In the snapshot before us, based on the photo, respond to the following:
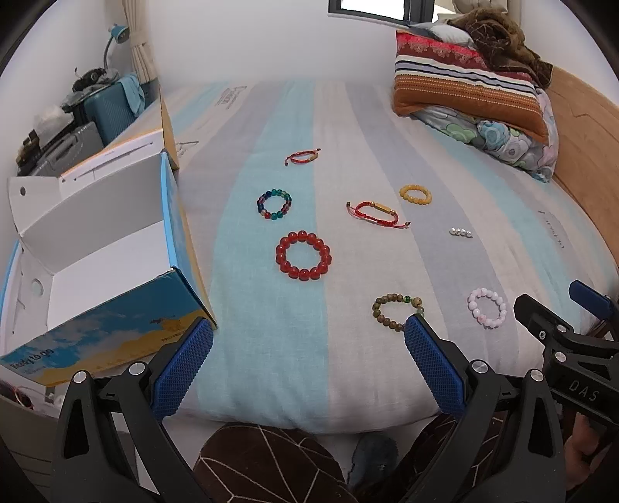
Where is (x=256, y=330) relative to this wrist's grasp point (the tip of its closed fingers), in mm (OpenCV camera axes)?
(-56, 48, 121)

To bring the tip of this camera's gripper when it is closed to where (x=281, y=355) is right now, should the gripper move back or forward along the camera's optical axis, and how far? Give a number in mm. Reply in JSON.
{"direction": "forward", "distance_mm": 105}

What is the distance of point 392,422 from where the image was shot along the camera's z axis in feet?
0.722

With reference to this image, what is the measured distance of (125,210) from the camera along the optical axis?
296 millimetres

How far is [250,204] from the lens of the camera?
1.250 feet

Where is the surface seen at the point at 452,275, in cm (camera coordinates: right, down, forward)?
(21.1, 3.0, 30.2)

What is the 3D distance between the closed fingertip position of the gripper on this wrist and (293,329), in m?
0.133

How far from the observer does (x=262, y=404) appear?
20.9 centimetres

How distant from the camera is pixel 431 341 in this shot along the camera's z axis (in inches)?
3.31

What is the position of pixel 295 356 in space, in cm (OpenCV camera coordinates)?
(-1.2, 10.7, 23.5)

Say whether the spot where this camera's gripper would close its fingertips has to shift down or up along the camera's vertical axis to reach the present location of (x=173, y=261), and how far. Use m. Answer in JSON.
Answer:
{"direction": "up", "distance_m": 0.030}

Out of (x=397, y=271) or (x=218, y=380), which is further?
(x=397, y=271)

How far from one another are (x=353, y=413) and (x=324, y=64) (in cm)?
134.4

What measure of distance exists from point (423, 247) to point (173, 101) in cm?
120.3

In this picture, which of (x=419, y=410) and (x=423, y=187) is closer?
(x=419, y=410)

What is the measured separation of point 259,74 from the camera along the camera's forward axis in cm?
96.2

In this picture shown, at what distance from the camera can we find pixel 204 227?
345mm

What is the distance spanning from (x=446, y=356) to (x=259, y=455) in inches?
7.81

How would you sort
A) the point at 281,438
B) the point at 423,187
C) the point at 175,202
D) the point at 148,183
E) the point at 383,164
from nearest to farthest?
the point at 281,438 < the point at 175,202 < the point at 148,183 < the point at 423,187 < the point at 383,164

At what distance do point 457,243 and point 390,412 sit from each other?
11.11 inches

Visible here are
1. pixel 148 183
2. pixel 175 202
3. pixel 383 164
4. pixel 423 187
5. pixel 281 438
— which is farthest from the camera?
pixel 383 164

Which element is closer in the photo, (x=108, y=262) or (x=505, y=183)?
(x=108, y=262)

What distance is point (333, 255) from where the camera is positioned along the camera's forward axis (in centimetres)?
31.8

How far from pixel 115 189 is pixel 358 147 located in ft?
1.755

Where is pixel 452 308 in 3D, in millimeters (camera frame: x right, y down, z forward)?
(192, 71, 268)

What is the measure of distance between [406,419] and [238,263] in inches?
11.66

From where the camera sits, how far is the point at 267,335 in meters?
0.249
